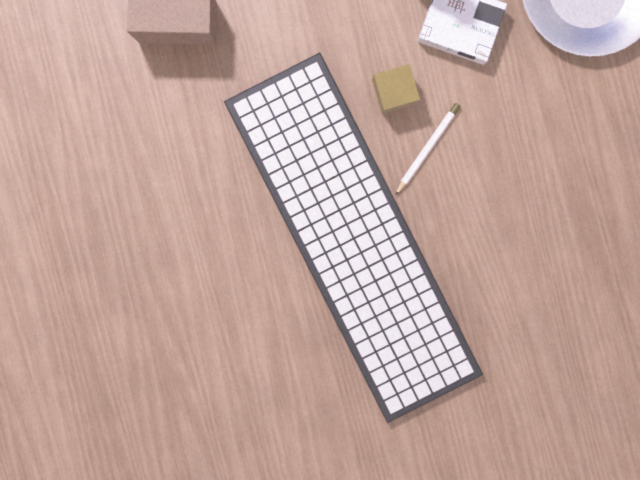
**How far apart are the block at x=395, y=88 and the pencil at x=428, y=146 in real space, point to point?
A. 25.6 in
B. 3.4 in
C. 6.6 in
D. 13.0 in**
B

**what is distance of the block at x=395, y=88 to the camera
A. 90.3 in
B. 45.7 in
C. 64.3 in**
B

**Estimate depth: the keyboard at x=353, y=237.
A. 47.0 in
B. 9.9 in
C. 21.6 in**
A

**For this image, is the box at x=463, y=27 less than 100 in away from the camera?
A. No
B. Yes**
B

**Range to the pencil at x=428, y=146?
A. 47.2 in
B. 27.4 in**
A

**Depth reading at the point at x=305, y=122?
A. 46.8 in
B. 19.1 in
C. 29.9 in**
A

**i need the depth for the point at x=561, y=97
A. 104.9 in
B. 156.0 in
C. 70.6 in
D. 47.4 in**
D

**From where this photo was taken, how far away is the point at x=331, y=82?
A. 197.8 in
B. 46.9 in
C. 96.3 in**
B

